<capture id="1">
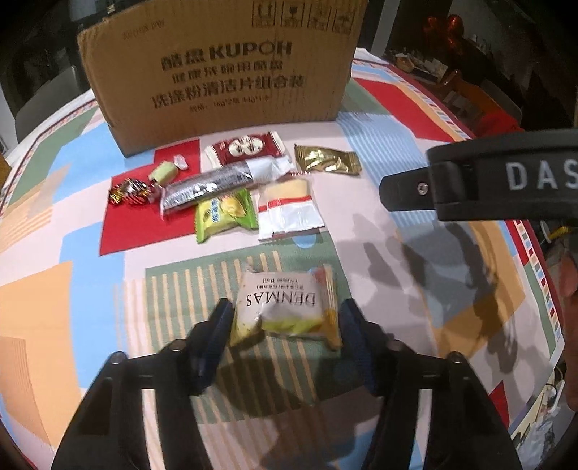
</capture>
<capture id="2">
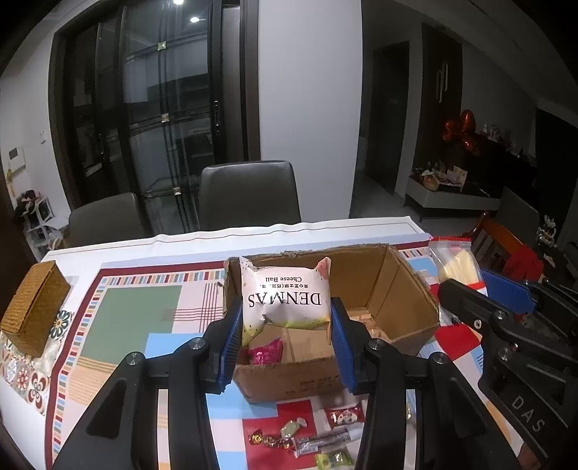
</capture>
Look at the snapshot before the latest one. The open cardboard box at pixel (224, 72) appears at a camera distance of 132 millimetres.
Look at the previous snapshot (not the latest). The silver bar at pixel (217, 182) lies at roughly 147 millimetres from the camera.
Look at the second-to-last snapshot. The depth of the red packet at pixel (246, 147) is 161 millimetres.
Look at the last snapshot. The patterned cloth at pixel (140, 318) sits 355 millimetres from the camera.
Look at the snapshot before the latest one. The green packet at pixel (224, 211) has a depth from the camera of 140 millimetres.
